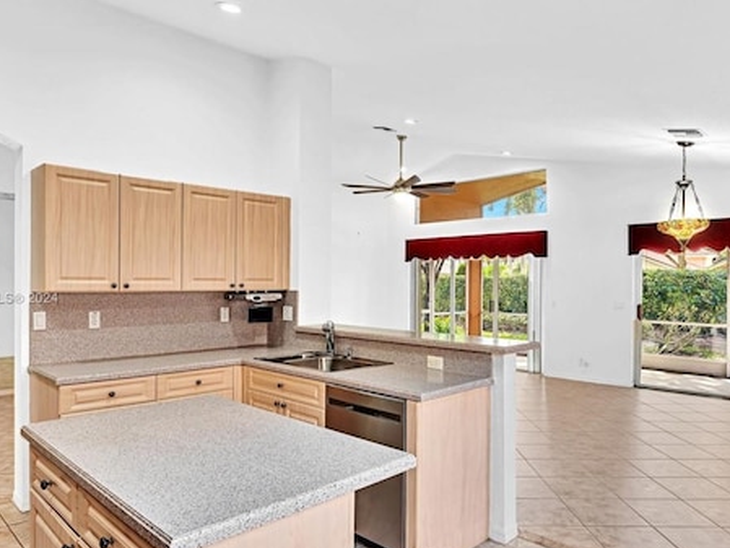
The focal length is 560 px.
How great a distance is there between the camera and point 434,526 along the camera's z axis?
108 inches

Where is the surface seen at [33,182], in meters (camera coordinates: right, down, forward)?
(-2.07, -0.56, 3.54)

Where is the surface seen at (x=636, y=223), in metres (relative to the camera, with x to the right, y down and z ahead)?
(3.62, -0.66, 7.45)

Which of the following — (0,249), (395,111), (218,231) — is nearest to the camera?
(218,231)

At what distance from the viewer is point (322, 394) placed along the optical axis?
318 centimetres

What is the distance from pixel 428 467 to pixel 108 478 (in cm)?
165

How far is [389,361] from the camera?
11.8ft

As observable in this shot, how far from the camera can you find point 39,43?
3.66 m

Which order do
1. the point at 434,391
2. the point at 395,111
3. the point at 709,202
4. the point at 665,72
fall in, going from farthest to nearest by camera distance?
1. the point at 709,202
2. the point at 395,111
3. the point at 665,72
4. the point at 434,391

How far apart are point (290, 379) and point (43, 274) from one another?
1591 millimetres

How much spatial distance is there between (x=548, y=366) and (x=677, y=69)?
563 centimetres

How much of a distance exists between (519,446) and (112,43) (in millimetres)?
4512

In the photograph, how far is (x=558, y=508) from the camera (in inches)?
138

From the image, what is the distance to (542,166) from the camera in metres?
8.50

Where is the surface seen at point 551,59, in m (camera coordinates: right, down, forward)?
(1.18, -1.34, 3.57)

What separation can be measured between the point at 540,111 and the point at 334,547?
4.28m

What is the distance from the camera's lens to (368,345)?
12.4 feet

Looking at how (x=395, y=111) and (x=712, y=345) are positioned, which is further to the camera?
(x=712, y=345)

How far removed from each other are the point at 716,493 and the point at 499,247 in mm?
5387

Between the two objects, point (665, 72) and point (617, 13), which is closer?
point (617, 13)

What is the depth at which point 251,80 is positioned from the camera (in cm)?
473

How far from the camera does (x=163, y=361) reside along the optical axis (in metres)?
3.67
